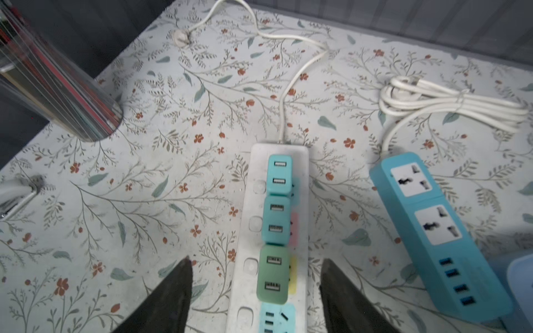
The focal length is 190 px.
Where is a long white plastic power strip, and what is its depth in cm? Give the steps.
Position in the image: (244, 287)
Edge pixels: (238, 237), (308, 239)
Size in pixels = √((308 - 238)² + (239 - 237)²) = 70 px
True size ≈ 7.8 cm
Depth = focal length · true size / size in pixels = 190 · 7.8 / 70 = 21.2 cm
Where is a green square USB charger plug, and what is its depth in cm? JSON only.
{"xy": [272, 278], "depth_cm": 15.5}
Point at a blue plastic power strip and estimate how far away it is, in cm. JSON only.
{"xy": [432, 225], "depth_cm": 20.0}
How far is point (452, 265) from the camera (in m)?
0.184
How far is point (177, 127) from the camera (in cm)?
32.1
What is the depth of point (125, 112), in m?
0.345
